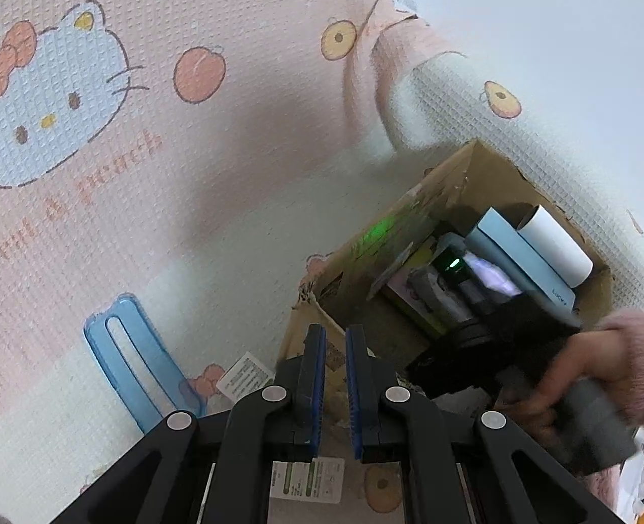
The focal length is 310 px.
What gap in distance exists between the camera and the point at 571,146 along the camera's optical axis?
0.957 ft

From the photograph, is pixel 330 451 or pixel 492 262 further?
pixel 492 262

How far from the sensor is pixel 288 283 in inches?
14.90

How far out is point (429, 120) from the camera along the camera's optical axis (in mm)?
379

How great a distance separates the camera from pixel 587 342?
94mm

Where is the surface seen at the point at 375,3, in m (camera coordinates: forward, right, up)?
(0.337, 0.072, 0.383)

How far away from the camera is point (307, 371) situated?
94 mm

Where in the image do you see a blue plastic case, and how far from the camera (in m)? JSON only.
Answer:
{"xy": [137, 358], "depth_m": 0.284}

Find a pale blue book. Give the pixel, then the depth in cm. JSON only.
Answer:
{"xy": [523, 257], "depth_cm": 29.5}

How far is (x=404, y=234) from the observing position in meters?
0.270

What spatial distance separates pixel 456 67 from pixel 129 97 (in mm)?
399

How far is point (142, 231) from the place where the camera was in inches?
12.42

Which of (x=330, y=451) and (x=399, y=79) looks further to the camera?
(x=399, y=79)

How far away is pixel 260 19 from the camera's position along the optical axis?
0.284m

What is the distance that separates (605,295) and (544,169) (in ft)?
0.595

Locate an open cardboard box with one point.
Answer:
(447,201)

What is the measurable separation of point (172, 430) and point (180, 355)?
267 millimetres

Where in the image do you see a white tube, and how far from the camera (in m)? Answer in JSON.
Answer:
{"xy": [555, 247], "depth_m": 0.286}

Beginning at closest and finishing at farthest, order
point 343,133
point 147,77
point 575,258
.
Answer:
point 147,77 < point 575,258 < point 343,133

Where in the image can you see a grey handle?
(596, 429)

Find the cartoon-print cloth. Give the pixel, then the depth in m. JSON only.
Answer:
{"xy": [94, 131], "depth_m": 0.224}

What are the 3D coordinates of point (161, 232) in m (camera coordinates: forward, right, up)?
(0.334, -0.192, 0.034)

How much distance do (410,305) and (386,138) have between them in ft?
0.852
